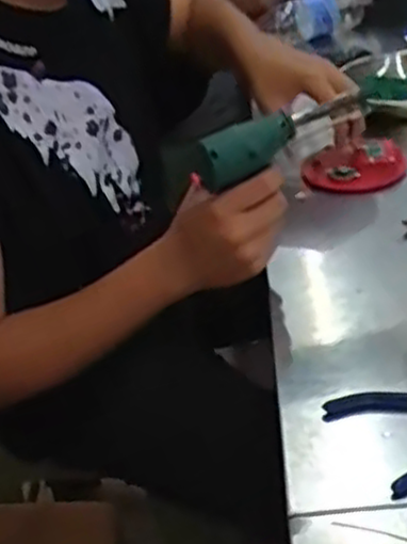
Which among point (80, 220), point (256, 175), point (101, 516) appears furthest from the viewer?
point (101, 516)

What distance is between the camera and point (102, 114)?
0.888 meters

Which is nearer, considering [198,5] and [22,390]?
[22,390]

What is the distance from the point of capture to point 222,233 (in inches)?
29.33

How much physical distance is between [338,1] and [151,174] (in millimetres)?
595

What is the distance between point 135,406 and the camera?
849mm

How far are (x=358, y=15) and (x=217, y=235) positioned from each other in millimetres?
863

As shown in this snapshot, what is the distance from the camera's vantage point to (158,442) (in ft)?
2.841

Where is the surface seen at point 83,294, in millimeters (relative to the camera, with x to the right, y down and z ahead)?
(-117, 24, 796)

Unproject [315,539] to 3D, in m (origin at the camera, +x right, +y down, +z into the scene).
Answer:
(0.075, 0.179, 0.517)

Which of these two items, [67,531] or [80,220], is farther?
[67,531]

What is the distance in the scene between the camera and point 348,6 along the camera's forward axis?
1.433 metres

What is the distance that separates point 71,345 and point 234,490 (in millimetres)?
290

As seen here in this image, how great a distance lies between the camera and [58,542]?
1.056 metres

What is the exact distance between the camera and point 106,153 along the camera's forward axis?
914 millimetres

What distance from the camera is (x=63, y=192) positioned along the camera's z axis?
872mm

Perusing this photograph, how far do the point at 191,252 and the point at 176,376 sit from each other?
0.145 metres

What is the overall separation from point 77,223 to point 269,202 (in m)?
0.267

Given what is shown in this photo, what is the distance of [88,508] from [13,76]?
561 mm

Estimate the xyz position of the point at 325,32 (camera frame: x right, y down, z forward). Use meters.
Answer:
(0.211, -0.408, 1.417)

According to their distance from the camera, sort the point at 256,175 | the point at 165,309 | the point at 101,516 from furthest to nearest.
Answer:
1. the point at 101,516
2. the point at 165,309
3. the point at 256,175

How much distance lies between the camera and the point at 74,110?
859 mm

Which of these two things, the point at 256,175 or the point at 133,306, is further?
the point at 133,306
